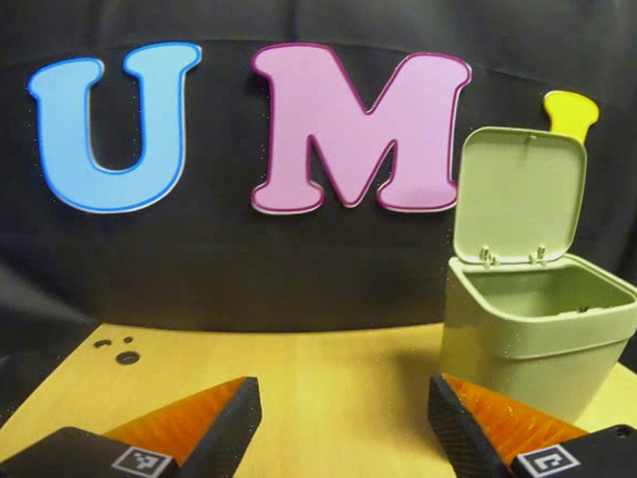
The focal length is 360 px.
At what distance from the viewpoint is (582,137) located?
546 millimetres

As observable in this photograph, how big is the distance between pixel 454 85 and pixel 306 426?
0.659 meters

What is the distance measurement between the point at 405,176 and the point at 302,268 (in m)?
0.251

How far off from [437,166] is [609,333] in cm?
41.2

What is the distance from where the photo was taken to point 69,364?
526mm

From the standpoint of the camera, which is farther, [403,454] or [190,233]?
[190,233]

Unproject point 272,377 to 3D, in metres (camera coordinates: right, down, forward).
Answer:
(-0.083, 0.278, 0.569)

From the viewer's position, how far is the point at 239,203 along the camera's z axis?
1.785 ft

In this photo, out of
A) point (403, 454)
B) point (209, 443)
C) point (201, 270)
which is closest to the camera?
point (209, 443)

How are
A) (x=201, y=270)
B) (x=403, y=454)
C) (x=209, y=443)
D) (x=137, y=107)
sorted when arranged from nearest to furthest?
(x=209, y=443)
(x=403, y=454)
(x=137, y=107)
(x=201, y=270)

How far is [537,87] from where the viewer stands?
19.89 inches

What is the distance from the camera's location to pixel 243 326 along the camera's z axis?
654mm

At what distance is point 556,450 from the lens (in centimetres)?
6.0

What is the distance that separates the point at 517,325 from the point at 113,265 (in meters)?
0.627

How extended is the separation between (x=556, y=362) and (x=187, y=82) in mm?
620

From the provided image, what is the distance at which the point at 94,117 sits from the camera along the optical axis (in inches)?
17.81

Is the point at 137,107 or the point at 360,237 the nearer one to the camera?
the point at 137,107

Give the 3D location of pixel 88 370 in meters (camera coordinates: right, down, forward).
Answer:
(-0.447, 0.292, 0.521)

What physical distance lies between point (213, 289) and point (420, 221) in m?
0.395

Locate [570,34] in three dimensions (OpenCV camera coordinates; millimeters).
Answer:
(523, -486, 461)

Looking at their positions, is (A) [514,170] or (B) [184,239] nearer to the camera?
(A) [514,170]

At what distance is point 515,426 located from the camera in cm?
8.6

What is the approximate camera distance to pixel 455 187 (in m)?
0.567
